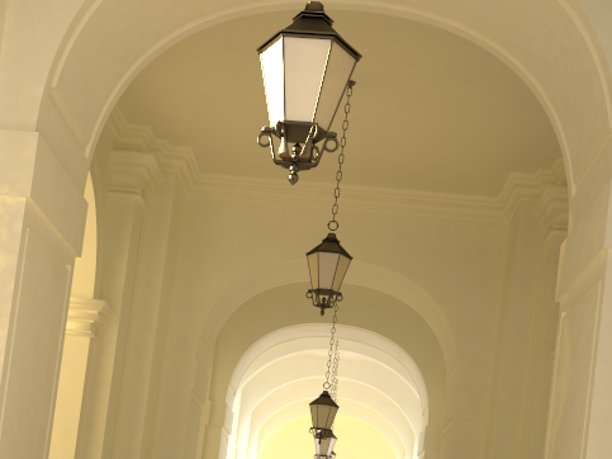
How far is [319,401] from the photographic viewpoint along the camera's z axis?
17.9 m

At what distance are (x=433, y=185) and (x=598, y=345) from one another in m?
8.84

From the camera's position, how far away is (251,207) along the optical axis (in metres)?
16.0

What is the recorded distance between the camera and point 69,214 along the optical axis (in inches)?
319

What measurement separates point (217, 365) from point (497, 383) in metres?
6.70

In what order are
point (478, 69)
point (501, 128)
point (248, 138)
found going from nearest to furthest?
point (478, 69)
point (501, 128)
point (248, 138)

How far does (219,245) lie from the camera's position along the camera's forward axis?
15.9 m

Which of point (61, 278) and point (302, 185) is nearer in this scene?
point (61, 278)

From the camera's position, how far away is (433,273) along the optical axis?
51.5 ft

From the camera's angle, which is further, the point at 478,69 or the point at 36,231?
the point at 478,69

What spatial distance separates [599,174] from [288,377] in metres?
21.9

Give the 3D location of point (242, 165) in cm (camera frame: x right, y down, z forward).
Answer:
(-87, -84, 1552)

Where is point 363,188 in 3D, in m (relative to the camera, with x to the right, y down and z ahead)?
(0.76, -0.53, 15.85)

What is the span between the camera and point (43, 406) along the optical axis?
7860 mm

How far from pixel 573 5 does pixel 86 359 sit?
25.5 feet

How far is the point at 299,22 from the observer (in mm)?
5596

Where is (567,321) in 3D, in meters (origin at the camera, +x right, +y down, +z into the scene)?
(1.79, 0.65, 7.93)

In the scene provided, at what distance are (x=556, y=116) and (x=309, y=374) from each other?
20.9 m

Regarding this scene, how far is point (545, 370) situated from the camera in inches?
532

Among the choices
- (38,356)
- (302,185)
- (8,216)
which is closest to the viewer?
(8,216)

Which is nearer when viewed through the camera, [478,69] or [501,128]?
[478,69]

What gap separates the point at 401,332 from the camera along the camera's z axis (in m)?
20.0

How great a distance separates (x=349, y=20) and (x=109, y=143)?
4.06 m
